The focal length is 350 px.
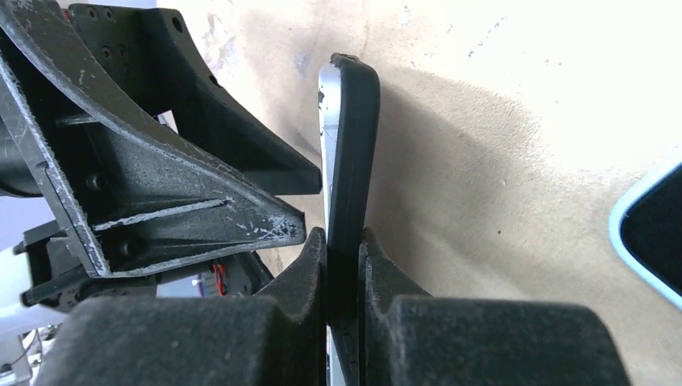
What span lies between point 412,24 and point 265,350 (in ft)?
0.521

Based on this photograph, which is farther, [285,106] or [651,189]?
[285,106]

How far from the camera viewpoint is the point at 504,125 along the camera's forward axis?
13.3 centimetres

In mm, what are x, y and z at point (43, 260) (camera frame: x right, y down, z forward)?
(-245, 50, 279)

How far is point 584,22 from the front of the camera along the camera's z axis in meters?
0.108

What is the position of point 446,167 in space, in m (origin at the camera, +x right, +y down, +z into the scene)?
(0.044, -0.014, 0.155)

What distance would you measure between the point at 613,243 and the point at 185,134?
0.193m

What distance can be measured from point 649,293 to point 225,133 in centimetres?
18.8

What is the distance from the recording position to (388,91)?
0.173 m

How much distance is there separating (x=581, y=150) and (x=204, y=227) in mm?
143

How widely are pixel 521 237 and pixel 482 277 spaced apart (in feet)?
0.085

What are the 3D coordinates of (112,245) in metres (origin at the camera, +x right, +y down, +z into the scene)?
(-0.093, 0.019, 0.138)

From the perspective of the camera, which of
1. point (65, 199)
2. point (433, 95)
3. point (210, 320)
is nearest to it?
point (210, 320)

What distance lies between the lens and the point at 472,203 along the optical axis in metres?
0.148

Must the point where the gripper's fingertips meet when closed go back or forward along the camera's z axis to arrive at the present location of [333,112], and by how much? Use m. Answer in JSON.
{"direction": "back", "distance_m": 0.042}

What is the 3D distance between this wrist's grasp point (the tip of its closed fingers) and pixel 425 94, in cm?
7.3

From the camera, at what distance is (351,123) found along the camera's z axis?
10.1cm

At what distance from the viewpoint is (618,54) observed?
103 millimetres

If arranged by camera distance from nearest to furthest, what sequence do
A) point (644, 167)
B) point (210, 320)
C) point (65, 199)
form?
1. point (210, 320)
2. point (644, 167)
3. point (65, 199)

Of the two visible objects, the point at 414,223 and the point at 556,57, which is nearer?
the point at 556,57

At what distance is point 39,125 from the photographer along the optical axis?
0.380 ft

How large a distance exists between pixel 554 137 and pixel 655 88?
29 millimetres

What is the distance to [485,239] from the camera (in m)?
0.146

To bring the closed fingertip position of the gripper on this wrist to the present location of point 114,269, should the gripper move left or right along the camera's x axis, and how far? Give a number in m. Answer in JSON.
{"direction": "left", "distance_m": 0.091}

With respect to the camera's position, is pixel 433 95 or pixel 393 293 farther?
pixel 433 95

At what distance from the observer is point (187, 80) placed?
175 mm

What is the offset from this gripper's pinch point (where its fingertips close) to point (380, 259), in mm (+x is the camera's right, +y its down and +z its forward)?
(11, 3, -46)
